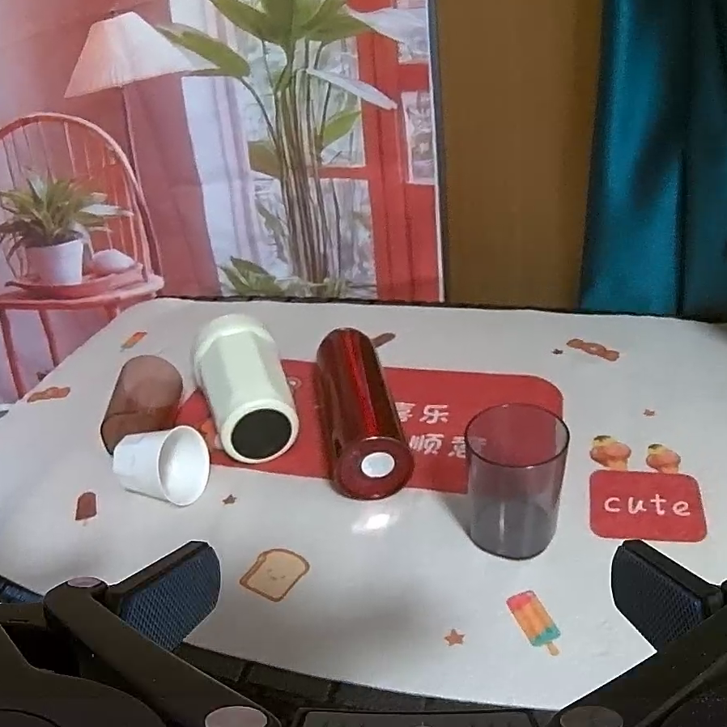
Reading this image like a line of English text, which would you reach first, the tall white cup @ (244, 397) or the dark translucent cup @ (517, 481)?
A) the tall white cup
B) the dark translucent cup
=> A
Sweeping your eyes across this photo in one direction, from which side, right or left, should you start so that the shiny red cup @ (361, 414) is seen before the dark translucent cup @ (517, 481)?
A) left
B) right
=> A
If this photo were printed on thin paper, held up to a light and viewed from the back, on which side would the small white cup @ (163, 465) be: left or right?
A) right
B) left
=> A
Suppose wrapping paper unrolled sideways across the frame reached the brown translucent cup @ (142, 397) first and the shiny red cup @ (361, 414) second. Which edge, right or left, did it start at?
A) right
B) left
=> B
